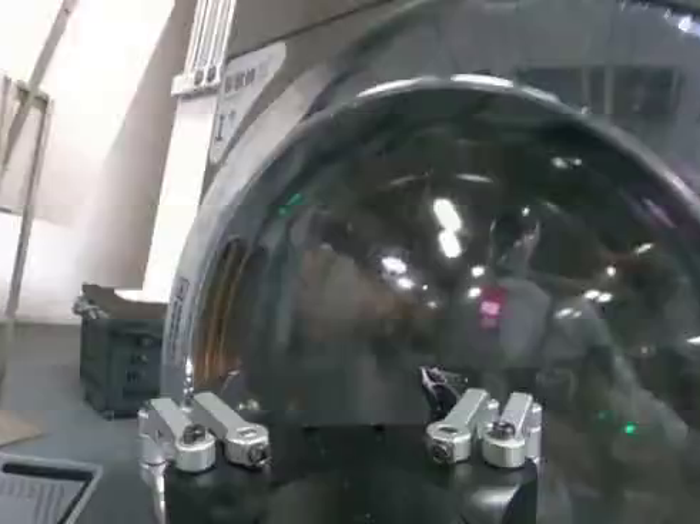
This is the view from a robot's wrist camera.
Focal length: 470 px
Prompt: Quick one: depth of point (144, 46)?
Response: roughly 157.5cm

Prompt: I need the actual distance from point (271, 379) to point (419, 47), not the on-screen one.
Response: roughly 32.2cm

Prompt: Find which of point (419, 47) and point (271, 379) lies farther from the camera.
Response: point (271, 379)

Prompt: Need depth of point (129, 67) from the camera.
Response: roughly 155.4cm

